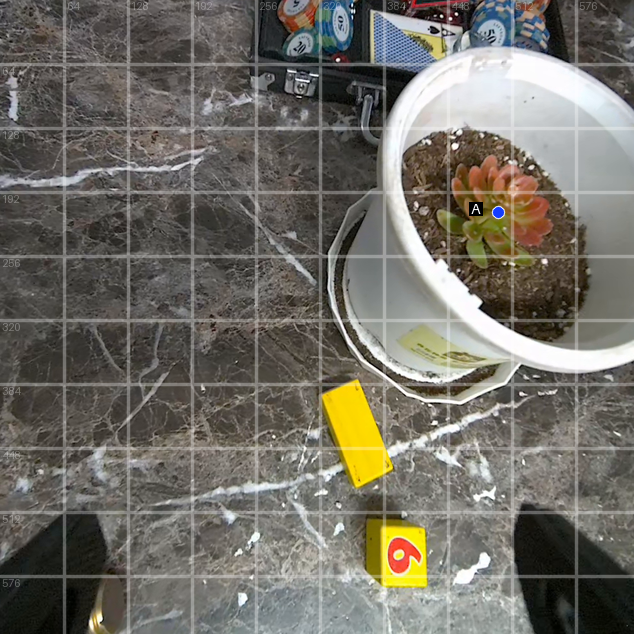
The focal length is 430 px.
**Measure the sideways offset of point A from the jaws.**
10.7 cm right

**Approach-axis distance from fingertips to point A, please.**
about 16.9 cm

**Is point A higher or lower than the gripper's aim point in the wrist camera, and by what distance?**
1.2 cm up

